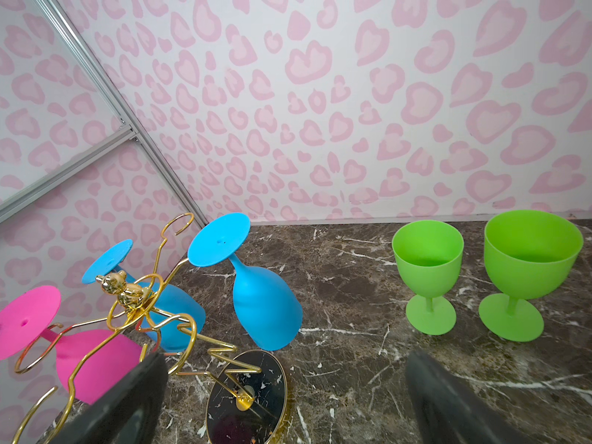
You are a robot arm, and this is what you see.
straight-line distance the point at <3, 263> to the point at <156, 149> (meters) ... 0.47
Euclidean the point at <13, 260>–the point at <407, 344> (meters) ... 0.86
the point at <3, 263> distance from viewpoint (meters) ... 0.54
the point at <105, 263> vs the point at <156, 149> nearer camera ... point at <105, 263>
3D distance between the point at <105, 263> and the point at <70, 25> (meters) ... 0.70
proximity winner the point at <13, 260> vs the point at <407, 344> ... point at <407, 344>
